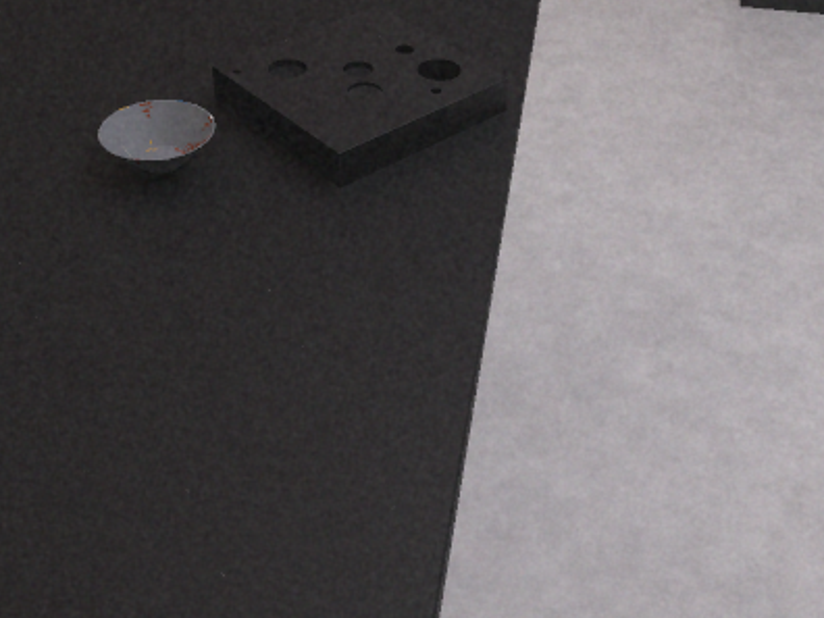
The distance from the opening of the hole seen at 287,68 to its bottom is 0.6 cm.
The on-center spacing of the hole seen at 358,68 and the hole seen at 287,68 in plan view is 5.9 cm.
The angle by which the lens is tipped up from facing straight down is 49°.
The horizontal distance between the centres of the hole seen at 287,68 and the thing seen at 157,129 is 13.1 cm.
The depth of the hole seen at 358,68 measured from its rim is 0.6 cm.
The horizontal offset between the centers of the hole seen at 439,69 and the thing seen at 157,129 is 23.9 cm.
